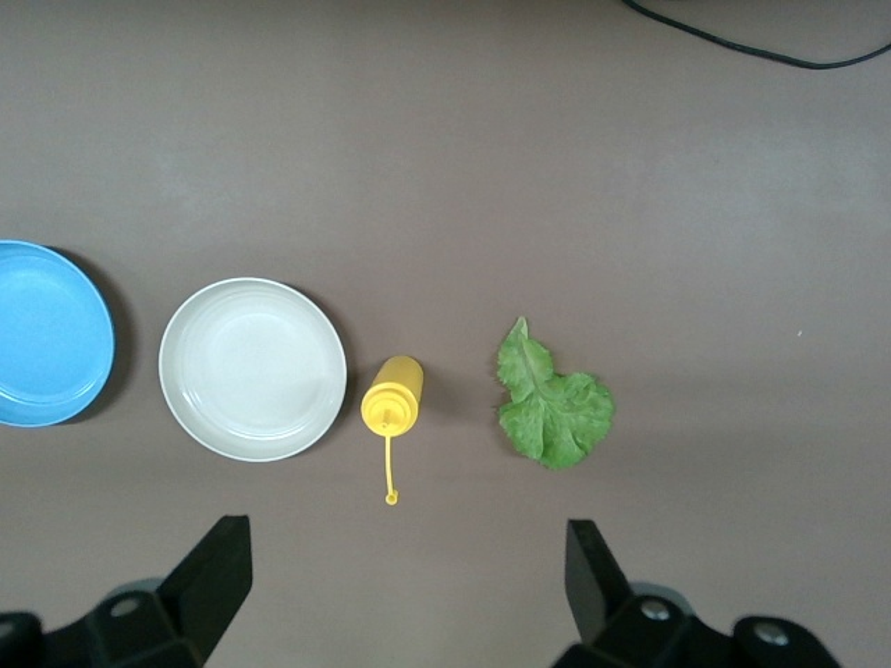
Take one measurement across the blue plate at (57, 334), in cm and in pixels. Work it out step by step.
Real size ≈ 18.1 cm
Edges: (57, 253), (57, 422)
Apparent size = 422 - 253 = 169 px
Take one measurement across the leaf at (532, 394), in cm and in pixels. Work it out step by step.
Real size ≈ 13.8 cm
Edges: (497, 364), (592, 445)
Apparent size = √((592 - 497)² + (445 - 364)²) = 125 px
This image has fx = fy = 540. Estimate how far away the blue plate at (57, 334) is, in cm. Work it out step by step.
Depth = focal length · real size / apparent size = 540 · 18.1 / 169 = 57.8 cm
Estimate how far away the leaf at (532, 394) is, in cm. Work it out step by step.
Depth = focal length · real size / apparent size = 540 · 13.8 / 125 = 59.6 cm
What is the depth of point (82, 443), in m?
0.604
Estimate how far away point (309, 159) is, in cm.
55.5
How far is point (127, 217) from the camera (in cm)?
56.5
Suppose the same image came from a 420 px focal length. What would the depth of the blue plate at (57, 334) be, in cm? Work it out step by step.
Depth = focal length · real size / apparent size = 420 · 18.1 / 169 = 45.0 cm
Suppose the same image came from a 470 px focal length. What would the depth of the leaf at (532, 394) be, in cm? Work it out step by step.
Depth = focal length · real size / apparent size = 470 · 13.8 / 125 = 51.9 cm
